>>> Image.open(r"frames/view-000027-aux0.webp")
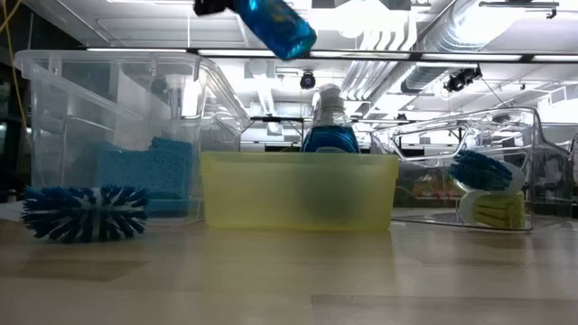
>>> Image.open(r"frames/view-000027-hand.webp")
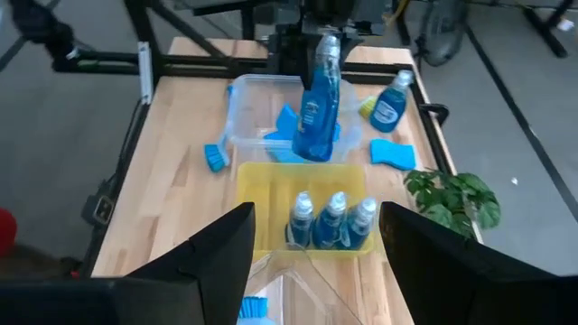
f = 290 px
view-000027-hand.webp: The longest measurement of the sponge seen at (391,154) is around 4.4 inches.
